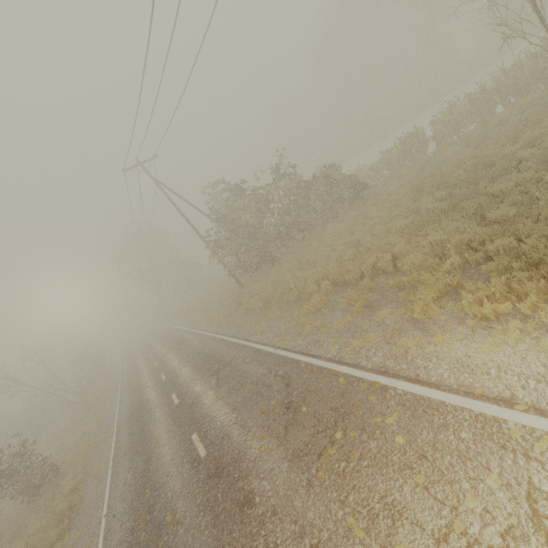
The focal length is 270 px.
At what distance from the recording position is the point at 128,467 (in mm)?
10438

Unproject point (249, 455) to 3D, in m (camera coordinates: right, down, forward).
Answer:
(-0.56, 4.19, 6.31)

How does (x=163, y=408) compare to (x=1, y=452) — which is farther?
(x=1, y=452)

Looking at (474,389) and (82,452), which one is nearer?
(474,389)

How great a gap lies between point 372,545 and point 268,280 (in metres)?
14.9

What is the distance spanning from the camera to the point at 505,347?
180 inches

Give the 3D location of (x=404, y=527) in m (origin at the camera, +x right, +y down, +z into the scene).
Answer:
(1.64, 3.18, 3.45)

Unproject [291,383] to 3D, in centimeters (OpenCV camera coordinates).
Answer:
(48, 298, 748)

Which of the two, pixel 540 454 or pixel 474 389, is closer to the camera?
pixel 540 454

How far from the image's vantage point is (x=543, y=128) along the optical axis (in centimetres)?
892

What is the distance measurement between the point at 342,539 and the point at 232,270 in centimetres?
1877

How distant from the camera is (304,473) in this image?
4996mm

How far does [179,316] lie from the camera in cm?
3469

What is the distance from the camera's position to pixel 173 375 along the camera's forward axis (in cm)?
1563

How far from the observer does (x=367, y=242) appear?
1102 centimetres

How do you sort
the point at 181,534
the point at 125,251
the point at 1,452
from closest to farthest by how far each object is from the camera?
the point at 181,534 < the point at 1,452 < the point at 125,251

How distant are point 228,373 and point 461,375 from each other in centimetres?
816

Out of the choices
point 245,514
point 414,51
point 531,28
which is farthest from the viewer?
point 414,51

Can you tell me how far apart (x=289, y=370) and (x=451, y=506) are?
5048mm

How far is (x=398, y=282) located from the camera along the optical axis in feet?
25.9

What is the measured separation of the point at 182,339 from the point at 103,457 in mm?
9091

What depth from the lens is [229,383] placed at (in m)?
9.98
